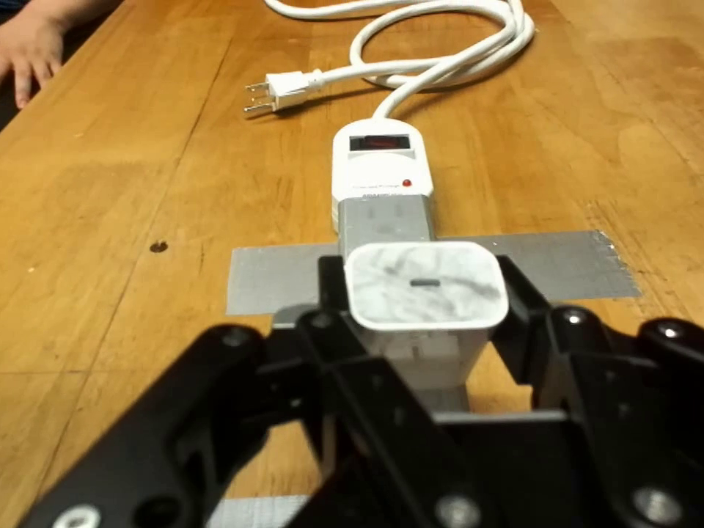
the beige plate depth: beige plate not visible
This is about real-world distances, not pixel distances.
distance pixel (x=164, y=174) to pixel (x=499, y=190): 21 centimeters
pixel (x=160, y=404) observed depth: 9 centimeters
socket bar in frame: yes
